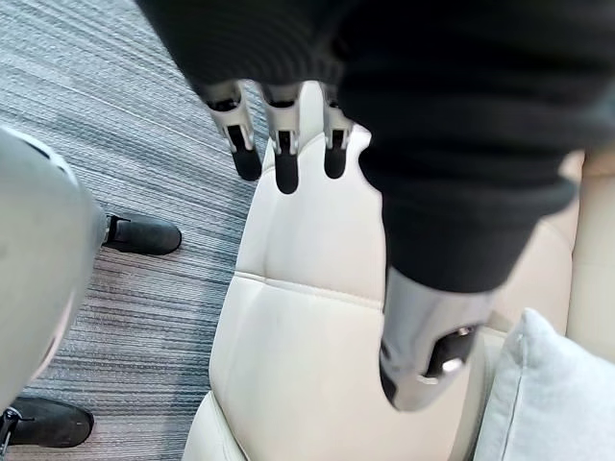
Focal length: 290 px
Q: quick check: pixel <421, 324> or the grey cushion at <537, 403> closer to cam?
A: Pixel <421, 324>.
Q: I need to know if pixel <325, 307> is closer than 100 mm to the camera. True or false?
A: False.
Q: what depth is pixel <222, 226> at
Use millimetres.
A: 605 mm.
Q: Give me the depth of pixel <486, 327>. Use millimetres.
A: 404 mm.
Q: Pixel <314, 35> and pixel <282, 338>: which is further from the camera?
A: Pixel <282, 338>.
